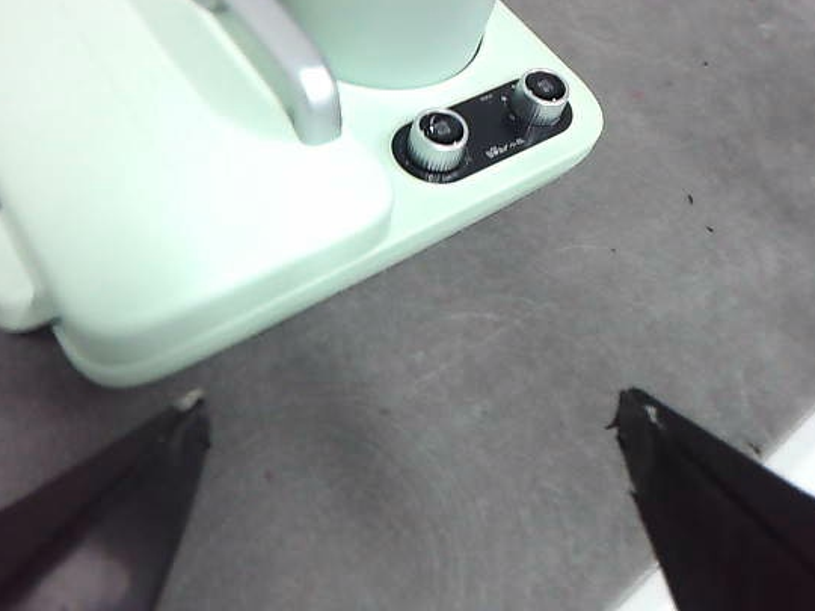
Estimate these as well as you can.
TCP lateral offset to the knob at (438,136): right 1.3 centimeters
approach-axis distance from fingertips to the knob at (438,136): 28.4 centimeters
